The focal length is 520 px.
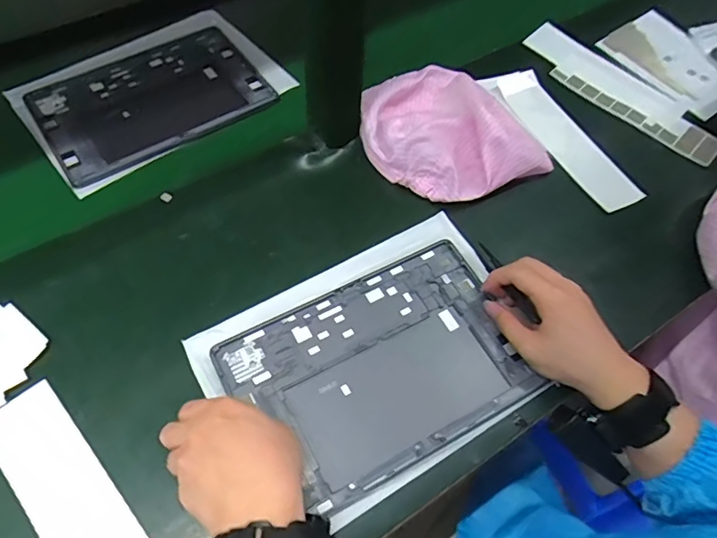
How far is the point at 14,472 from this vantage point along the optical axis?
401 mm

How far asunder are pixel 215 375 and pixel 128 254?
163 mm

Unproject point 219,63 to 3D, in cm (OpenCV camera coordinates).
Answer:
(-18.2, -27.0, 67.7)

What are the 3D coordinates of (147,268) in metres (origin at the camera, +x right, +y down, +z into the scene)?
(-0.206, 0.000, 0.501)

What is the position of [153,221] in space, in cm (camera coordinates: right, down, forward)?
(-21.1, -4.9, 53.1)

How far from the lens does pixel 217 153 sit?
1.894 ft

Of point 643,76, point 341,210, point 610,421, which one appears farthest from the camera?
point 643,76

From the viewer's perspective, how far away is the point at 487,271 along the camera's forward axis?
19.51 inches

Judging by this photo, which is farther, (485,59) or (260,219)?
(485,59)

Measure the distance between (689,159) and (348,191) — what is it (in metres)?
0.41

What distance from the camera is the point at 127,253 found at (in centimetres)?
51.0

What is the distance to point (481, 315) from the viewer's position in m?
0.49

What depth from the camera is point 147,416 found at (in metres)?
0.42

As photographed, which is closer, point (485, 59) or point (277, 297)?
point (277, 297)

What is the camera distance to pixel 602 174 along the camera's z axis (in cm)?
61.7

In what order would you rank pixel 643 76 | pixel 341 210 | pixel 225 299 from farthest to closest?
1. pixel 643 76
2. pixel 341 210
3. pixel 225 299

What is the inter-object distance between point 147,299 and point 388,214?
0.26m

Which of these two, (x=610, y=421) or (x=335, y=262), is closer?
(x=610, y=421)

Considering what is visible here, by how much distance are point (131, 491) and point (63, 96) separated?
48.3 cm

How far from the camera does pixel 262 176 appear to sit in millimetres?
560

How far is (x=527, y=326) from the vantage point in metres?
0.45

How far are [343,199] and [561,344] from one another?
10.59 inches

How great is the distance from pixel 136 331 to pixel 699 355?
0.62 m
